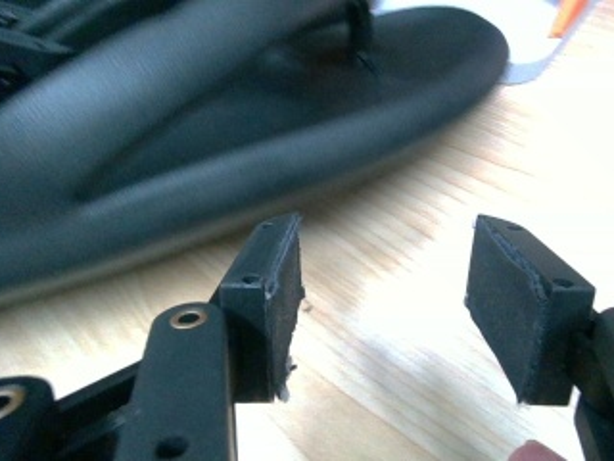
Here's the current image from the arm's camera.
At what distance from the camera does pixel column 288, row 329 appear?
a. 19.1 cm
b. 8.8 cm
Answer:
b
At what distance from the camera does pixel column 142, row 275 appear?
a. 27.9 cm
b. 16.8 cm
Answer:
b
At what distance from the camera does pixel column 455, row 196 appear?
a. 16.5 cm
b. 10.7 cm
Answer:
a
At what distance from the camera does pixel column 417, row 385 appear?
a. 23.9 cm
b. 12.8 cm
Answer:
b
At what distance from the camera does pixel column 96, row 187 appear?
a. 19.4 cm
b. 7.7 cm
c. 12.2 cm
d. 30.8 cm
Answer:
c
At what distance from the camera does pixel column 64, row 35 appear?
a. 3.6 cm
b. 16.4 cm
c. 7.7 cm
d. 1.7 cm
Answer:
b
